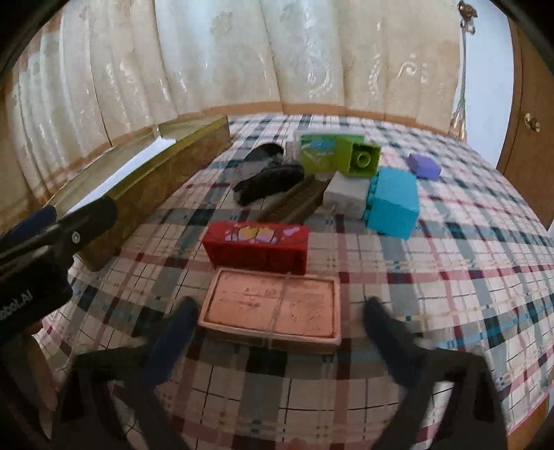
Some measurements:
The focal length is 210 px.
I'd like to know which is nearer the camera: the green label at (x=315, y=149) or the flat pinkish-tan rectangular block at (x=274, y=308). The flat pinkish-tan rectangular block.
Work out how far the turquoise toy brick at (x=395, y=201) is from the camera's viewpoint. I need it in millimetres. 143 mm.
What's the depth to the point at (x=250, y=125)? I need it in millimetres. 400 mm.
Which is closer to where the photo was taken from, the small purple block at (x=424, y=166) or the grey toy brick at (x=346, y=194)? The grey toy brick.
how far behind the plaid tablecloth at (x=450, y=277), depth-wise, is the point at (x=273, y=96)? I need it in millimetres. 300 mm.
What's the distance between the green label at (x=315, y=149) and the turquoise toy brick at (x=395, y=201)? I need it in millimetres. 100 mm.
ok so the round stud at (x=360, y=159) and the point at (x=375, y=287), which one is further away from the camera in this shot The round stud at (x=360, y=159).
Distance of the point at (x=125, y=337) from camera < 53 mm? No.
